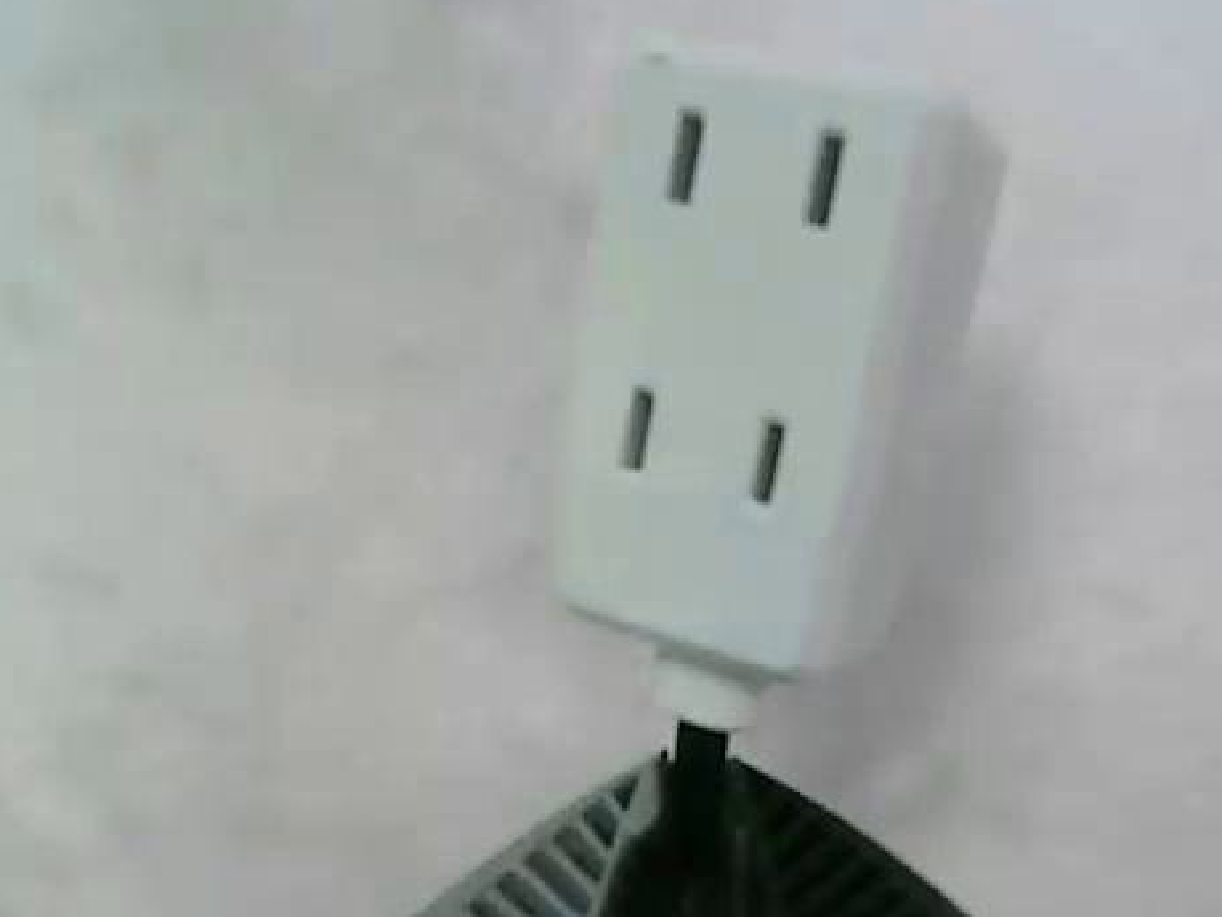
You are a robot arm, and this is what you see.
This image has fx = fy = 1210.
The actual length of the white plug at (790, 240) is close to 7.2 cm.
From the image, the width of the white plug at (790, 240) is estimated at 3.7 cm.
